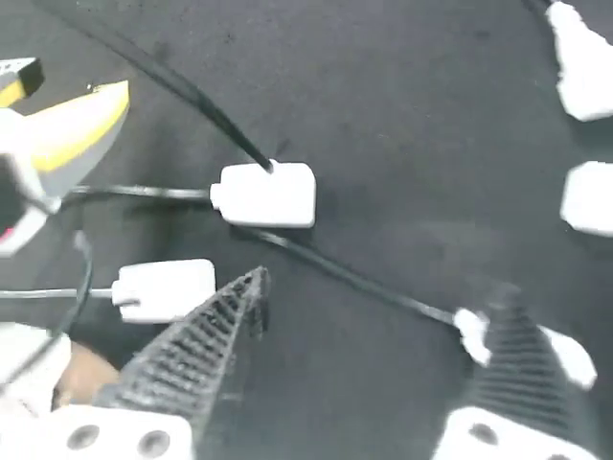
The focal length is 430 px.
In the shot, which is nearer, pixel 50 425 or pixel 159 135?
pixel 50 425

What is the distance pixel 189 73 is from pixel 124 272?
12.6 cm

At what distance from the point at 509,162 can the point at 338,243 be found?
0.332ft

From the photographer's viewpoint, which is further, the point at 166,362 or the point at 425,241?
the point at 425,241

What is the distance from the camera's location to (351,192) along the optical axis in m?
0.245

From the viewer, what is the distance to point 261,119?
25.8 centimetres

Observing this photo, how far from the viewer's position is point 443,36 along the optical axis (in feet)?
0.814

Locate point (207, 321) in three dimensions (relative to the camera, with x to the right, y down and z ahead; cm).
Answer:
(-2.2, 2.4, 10.4)

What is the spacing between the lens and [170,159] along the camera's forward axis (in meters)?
0.263

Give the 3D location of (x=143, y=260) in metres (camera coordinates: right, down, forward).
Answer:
(-0.093, 0.022, 0.258)

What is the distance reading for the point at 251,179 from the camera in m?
0.233

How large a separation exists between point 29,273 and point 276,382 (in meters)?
0.165

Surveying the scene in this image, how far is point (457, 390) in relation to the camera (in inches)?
8.85

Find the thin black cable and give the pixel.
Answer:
(354, 278)

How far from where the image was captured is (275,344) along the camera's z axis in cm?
24.1

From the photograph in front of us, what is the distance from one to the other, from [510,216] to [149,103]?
0.721 feet

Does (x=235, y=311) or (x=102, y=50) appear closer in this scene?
(x=235, y=311)

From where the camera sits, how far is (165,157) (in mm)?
264
